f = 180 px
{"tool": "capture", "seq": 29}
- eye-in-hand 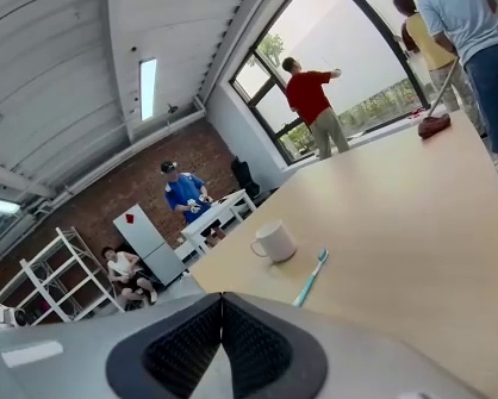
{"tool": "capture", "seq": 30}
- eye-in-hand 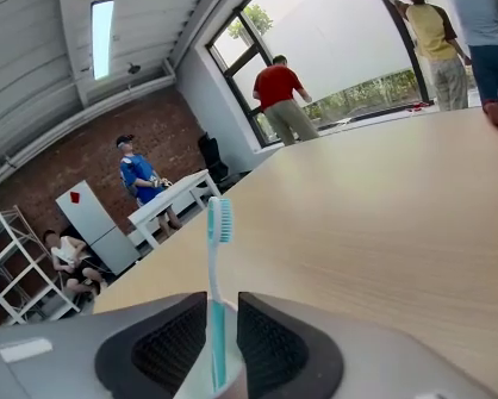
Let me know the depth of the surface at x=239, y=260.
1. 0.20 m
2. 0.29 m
2. 0.29 m
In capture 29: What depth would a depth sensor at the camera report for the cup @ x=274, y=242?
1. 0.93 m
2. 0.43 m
2. 0.43 m
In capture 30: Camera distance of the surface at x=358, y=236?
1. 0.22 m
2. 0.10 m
1. 0.22 m
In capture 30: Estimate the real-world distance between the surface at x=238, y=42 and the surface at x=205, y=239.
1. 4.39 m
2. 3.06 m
2. 3.06 m
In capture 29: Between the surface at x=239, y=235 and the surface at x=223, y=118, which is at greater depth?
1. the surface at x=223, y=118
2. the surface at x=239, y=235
1. the surface at x=223, y=118
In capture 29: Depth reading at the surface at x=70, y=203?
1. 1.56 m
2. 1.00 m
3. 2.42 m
3. 2.42 m
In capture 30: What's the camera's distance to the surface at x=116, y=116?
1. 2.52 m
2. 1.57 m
1. 2.52 m
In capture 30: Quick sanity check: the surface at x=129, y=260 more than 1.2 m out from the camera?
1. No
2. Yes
2. Yes
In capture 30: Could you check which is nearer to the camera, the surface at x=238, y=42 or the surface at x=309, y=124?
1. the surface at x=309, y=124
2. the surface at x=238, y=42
1. the surface at x=309, y=124
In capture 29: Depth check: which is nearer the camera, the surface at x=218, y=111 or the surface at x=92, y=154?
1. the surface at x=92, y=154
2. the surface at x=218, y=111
1. the surface at x=92, y=154
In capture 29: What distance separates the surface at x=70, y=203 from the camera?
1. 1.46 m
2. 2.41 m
2. 2.41 m
